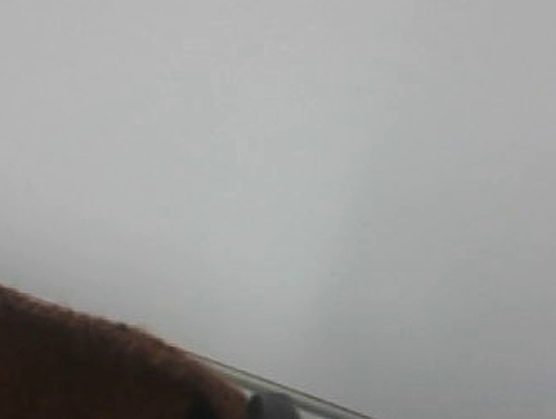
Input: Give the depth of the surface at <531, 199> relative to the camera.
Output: It's about 22 cm away.
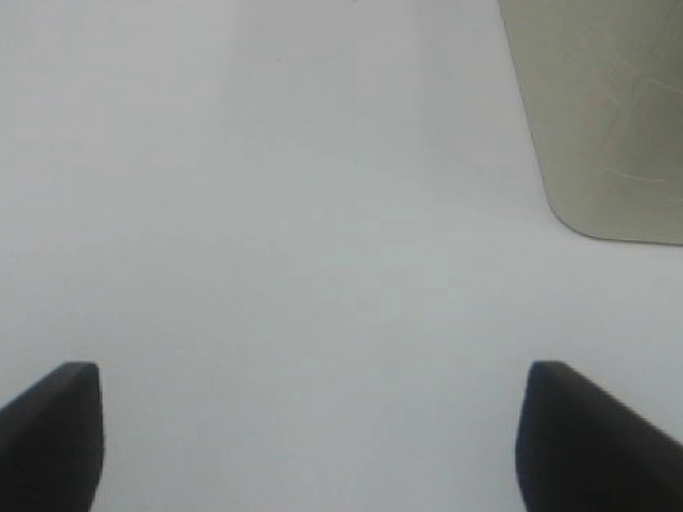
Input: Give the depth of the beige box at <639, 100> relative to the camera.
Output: It's about 38 cm away.
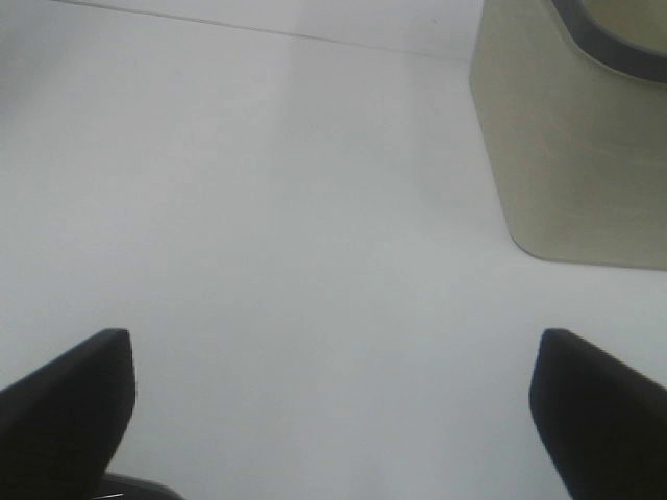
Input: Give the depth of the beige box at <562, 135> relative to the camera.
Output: It's about 39 cm away.
